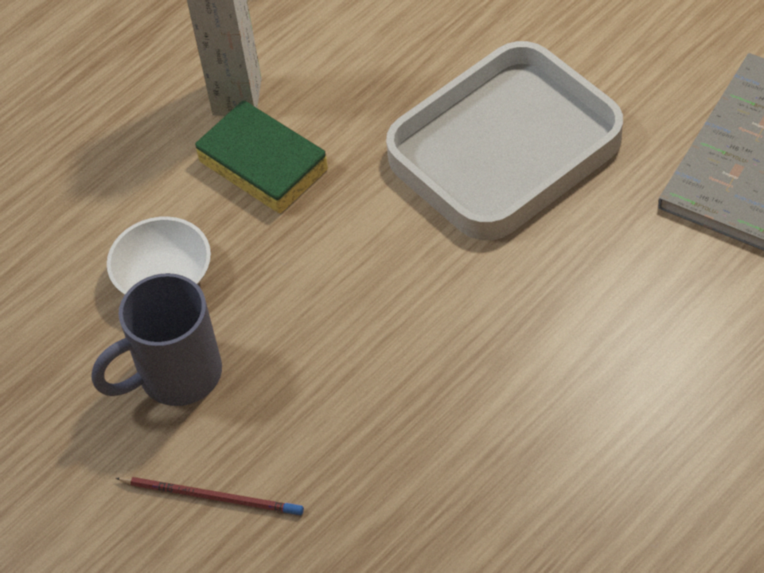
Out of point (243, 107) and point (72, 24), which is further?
point (72, 24)

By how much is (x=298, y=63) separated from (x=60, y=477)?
44.9cm

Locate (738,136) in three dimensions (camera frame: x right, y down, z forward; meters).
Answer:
(0.299, -0.126, 1.502)

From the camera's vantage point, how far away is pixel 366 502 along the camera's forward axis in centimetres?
134.5

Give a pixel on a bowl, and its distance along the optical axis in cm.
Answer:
[157,251], 148.8 cm

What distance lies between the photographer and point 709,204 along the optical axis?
1.463m

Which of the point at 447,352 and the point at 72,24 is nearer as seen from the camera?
the point at 447,352

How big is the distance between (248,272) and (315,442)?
0.173 meters

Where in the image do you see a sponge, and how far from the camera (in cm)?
(262,156), 151.3 cm

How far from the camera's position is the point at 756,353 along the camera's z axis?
1396mm

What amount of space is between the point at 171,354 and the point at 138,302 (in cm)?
6.0

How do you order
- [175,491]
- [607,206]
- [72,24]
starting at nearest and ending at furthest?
1. [175,491]
2. [607,206]
3. [72,24]

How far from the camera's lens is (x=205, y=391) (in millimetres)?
1404

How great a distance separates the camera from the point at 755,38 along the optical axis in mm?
1583

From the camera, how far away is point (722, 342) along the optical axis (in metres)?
1.404

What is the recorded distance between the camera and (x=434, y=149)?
1.532 metres

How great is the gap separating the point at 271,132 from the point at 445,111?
153 mm

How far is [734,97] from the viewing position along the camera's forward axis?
1.527 meters

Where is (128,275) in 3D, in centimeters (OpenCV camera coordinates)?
(-20.8, -0.9, 147.2)
